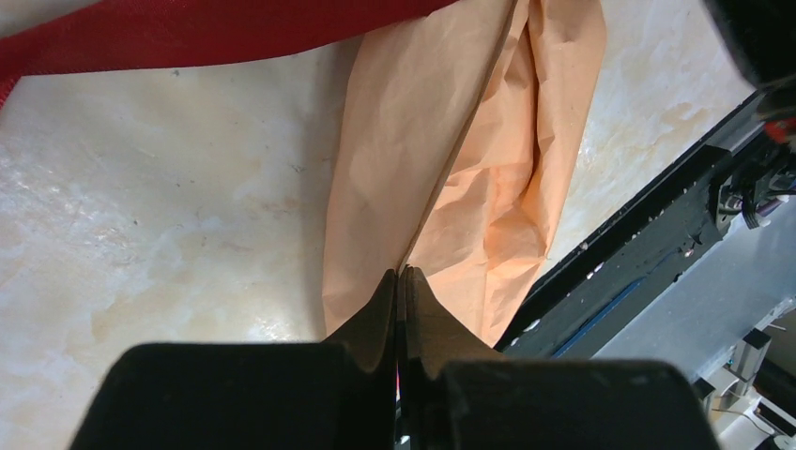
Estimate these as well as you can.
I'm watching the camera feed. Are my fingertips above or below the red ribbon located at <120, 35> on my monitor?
below
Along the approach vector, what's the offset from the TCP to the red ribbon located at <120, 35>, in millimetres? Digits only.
26
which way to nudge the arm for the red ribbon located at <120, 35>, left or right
left
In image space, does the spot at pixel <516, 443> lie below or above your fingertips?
below
